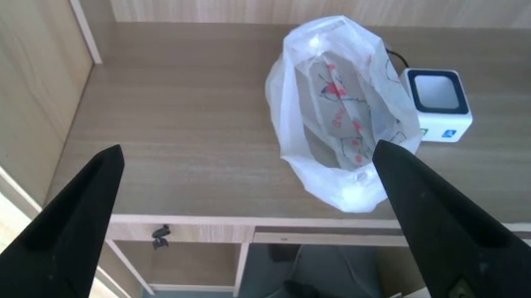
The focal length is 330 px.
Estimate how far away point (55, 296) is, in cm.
8.1
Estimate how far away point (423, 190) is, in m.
0.099
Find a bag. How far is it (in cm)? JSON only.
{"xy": [341, 103], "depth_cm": 57.3}
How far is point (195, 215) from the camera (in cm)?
45.9
